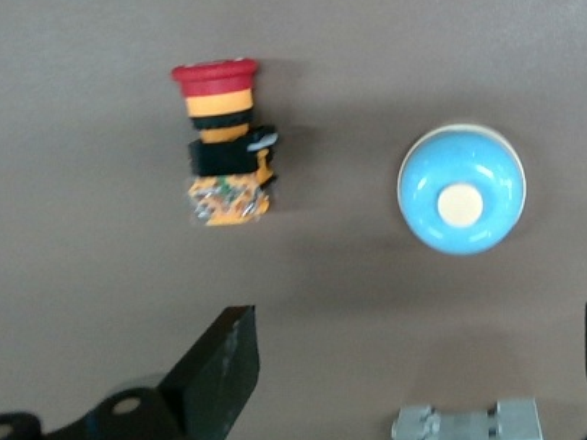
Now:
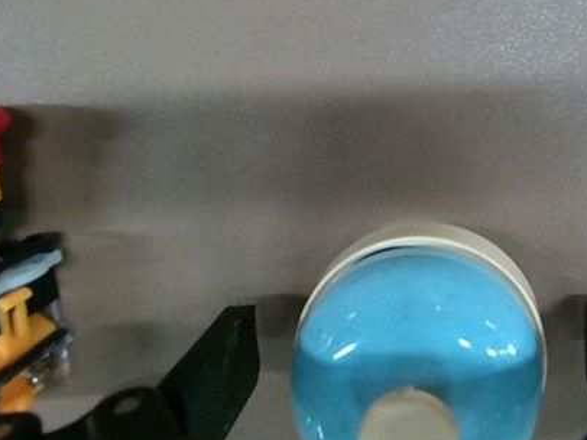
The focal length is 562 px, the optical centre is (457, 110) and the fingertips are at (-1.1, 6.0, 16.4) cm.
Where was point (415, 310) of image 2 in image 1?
[461, 154]
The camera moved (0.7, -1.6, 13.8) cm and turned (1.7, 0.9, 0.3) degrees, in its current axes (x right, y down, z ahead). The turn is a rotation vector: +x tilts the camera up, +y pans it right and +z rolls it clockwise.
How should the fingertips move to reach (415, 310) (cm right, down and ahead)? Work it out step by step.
In image 1: (461, 154)
Lens distortion: small
With the camera's turn undone = (461, 154) rotated by (-1.7, -0.9, -0.3) degrees = (452, 171)
Disparity in y = 171 - 310 = -139 px
Pixels from centre = 171 - 110 = 61 px
Depth = (focal length × move down - pixels from centre × move ahead) / disparity = (562 × (-1.6) - 61 × 13.8) / (-139) = (-899.2 - 841.8) / (-139) = -1741 / (-139) = 12.5 cm
Right of the camera = (x - centre x) × depth / focal length = (415 - 457) × 12.5 / 562 = -0.9 cm
Down from the camera = (y - centre y) × depth / focal length = (310 - 110) × 12.5 / 562 = 4.4 cm
Offset = (right, down, depth) - fingertips = (-0.9, 4.4, 12.5) - (-1.1, 6.0, 16.4) = (0.2, -1.6, -3.9) cm
Between the fingers? no
